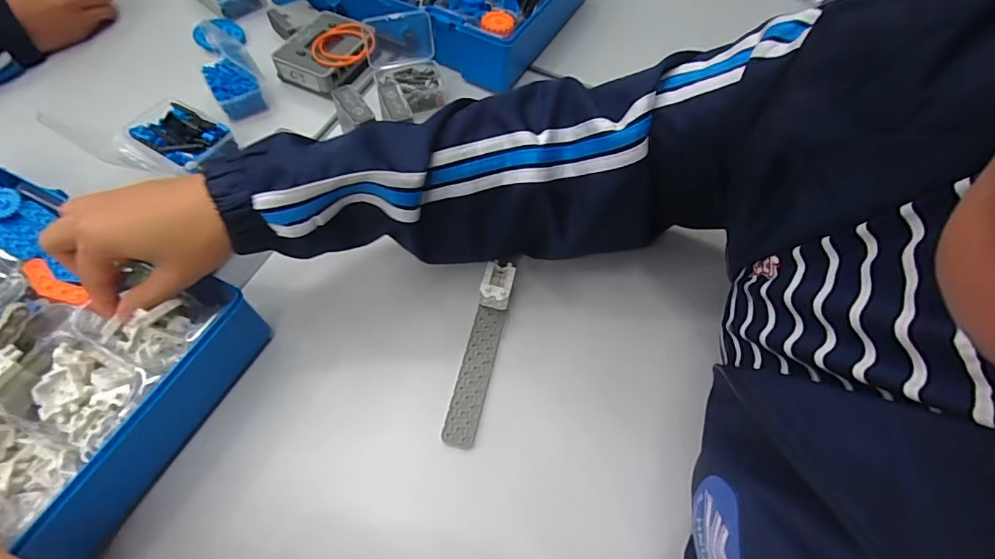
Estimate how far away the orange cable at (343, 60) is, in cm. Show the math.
Endpoints: (313, 59), (373, 31)
Real size ≈ 7.5 cm
Size in the image = √((373 - 313)² + (59 - 31)²) = 66 px
Focal length ≈ 460 px
Depth = focal length × real size / size in the image = 460 × 7.5 / 66 = 52.3 cm
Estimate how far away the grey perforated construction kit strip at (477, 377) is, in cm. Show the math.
Endpoints: (491, 308), (454, 447)
Real size ≈ 12.1 cm
Size in the image = √((491 - 454)² + (447 - 308)²) = 144 px
Depth = focal length × real size / size in the image = 460 × 12.1 / 144 = 38.7 cm
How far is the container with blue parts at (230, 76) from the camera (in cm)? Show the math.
Endpoints: (206, 20), (251, 115)
Real size ≈ 11.4 cm
Size in the image = √((251 - 206)² + (115 - 20)²) = 105 px
Depth = focal length × real size / size in the image = 460 × 11.4 / 105 = 49.9 cm
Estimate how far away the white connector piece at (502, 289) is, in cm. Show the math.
Endpoints: (496, 261), (496, 300)
Real size ≈ 3.4 cm
Size in the image = 300 - 261 = 39 px
Depth = focal length × real size / size in the image = 460 × 3.4 / 39 = 40.1 cm
